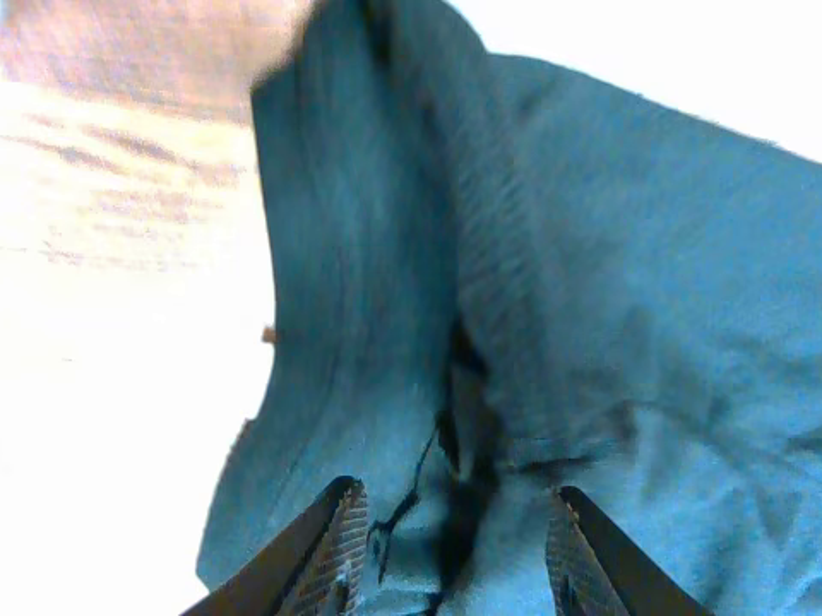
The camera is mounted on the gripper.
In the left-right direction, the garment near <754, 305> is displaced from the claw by 0.101 metres right.
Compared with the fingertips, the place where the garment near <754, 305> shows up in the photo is higher.
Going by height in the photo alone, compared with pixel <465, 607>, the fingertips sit higher.
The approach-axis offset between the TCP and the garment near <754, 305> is 0.100 metres.
